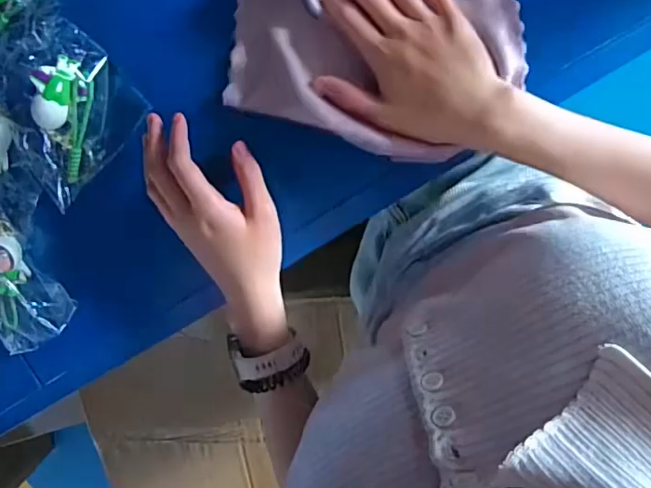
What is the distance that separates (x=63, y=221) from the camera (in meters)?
0.45

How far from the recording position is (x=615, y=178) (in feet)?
1.03

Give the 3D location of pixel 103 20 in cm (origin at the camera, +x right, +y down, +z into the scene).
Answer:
(-19.1, -17.4, 42.0)

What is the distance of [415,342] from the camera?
0.911ft

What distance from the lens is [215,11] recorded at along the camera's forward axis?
1.368 feet

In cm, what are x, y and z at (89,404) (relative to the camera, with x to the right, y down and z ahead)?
(-39.7, 27.0, 86.7)

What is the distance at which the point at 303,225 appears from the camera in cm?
42.6

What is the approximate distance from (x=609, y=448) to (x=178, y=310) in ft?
1.15

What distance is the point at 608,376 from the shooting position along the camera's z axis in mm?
194

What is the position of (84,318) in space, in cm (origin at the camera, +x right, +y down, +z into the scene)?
(-21.5, 7.0, 47.2)

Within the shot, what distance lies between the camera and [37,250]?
462 millimetres

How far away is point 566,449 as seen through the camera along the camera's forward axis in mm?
182

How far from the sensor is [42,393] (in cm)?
51.6
